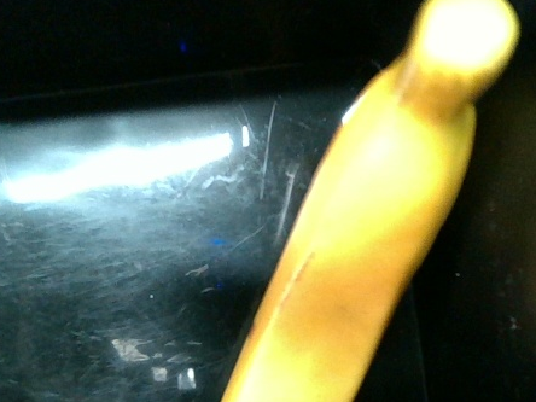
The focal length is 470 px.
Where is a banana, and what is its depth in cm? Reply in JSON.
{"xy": [390, 174], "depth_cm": 11.4}
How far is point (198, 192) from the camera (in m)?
0.161
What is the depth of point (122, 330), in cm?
16.3
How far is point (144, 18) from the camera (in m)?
0.119
